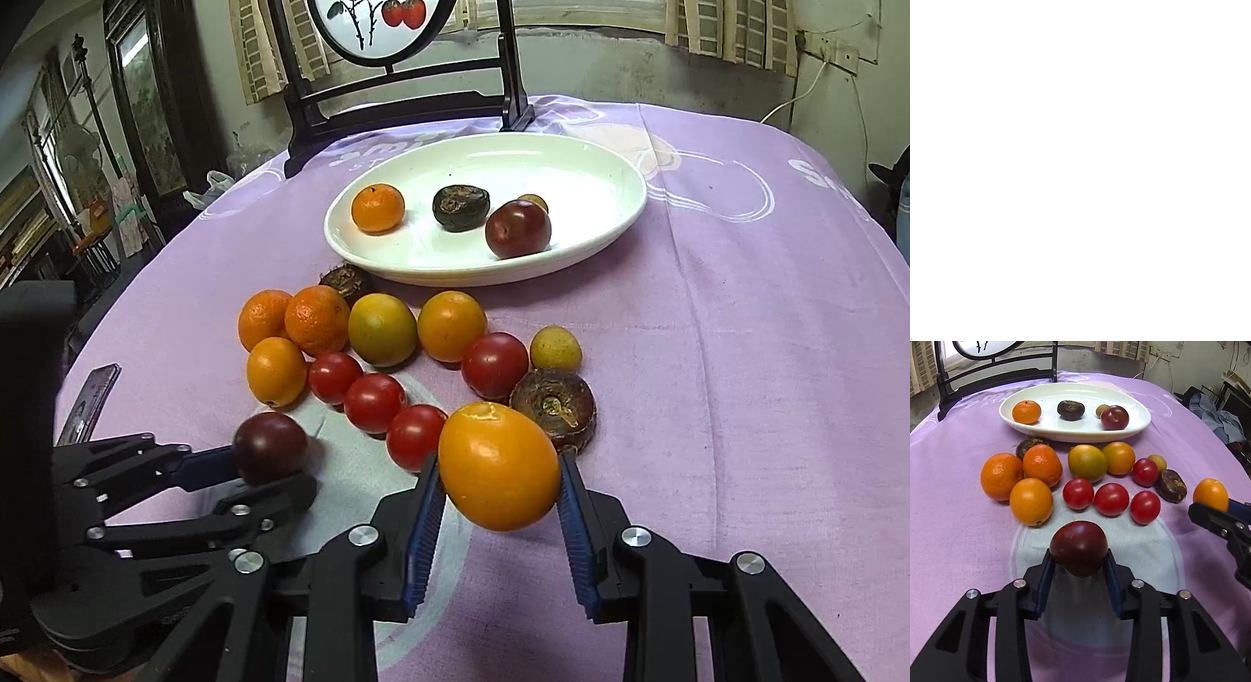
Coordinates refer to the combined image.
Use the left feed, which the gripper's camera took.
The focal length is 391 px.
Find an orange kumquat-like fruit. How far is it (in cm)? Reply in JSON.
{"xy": [500, 467], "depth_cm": 9.8}
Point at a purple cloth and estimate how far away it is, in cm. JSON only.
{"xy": [753, 345], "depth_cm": 19.0}
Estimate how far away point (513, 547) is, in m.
0.14
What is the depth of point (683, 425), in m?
0.17
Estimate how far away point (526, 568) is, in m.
0.14
